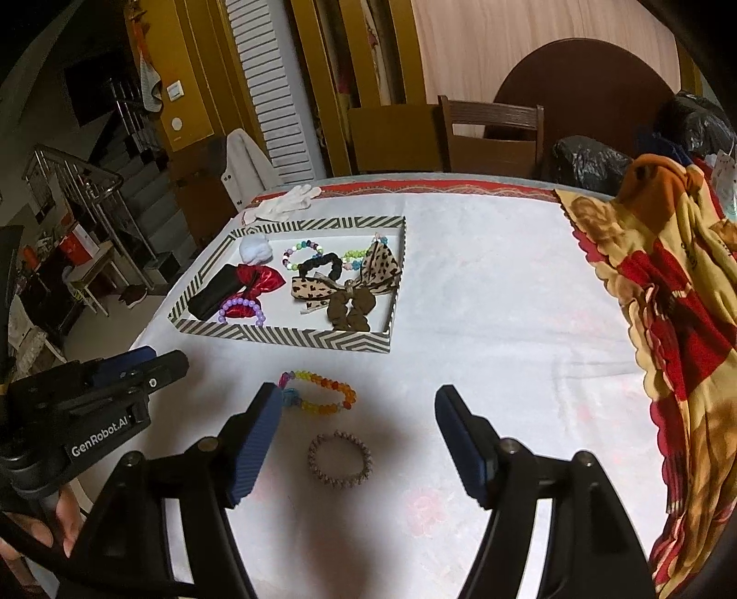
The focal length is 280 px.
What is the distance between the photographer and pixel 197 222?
110.8cm

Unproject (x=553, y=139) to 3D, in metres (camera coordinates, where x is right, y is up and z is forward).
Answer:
(0.728, 0.647, 0.691)

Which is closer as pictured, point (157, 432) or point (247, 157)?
point (157, 432)

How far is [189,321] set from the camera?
0.343 m

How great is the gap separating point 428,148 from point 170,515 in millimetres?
1187

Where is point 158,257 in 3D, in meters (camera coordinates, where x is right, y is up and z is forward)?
(-1.680, 0.493, 1.940)

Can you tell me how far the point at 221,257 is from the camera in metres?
0.471

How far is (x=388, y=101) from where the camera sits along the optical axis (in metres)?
0.895

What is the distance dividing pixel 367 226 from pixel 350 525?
0.407 metres

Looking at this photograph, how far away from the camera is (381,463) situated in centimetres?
22.6

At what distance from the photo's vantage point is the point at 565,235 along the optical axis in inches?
15.32

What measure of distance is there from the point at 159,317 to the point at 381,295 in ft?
1.290

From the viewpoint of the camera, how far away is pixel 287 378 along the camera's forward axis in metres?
0.299

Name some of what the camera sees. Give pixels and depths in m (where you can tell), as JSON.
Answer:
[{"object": "white-covered desk", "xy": [484, 295], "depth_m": 0.333}, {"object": "brown bead bracelet", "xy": [340, 459]}, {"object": "rainbow bead bracelet", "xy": [323, 392]}, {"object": "striped tray", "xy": [286, 339], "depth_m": 0.318}]

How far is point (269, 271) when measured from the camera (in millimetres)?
407

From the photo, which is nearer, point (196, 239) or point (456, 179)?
point (456, 179)

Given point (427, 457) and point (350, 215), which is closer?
point (427, 457)

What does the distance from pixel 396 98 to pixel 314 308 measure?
104.6 centimetres
